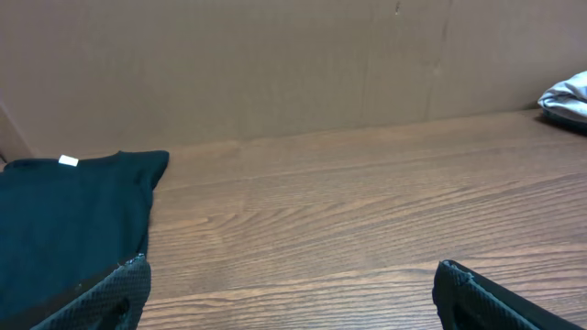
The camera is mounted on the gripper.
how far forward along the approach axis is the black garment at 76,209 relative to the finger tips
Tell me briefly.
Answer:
25.0 cm from the fingertips.
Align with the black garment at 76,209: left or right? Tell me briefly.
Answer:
Confirmed: left.
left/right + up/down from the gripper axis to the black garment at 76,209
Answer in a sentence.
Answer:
Shift 28.5 cm to the left and 14.9 cm down.
